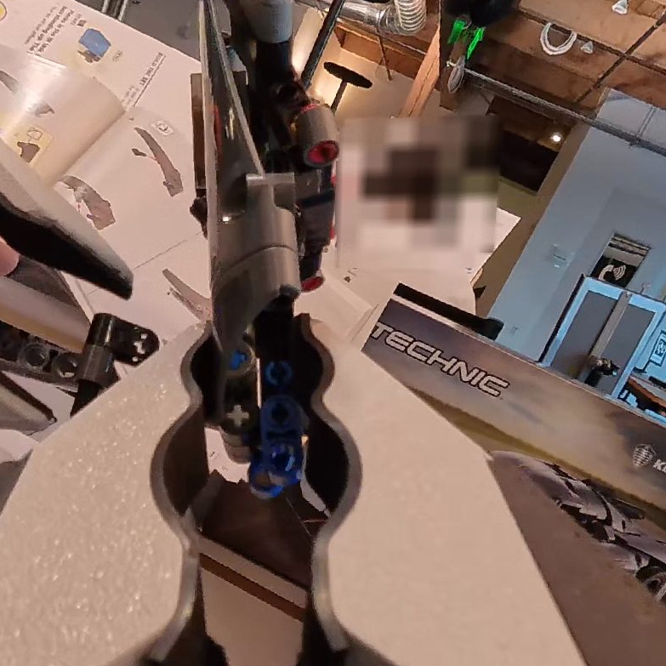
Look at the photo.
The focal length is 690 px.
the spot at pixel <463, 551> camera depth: 8.0 centimetres.
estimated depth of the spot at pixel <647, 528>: 56.9 centimetres.
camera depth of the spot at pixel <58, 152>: 49.3 centimetres.
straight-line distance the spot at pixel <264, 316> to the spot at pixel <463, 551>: 5.9 centimetres.
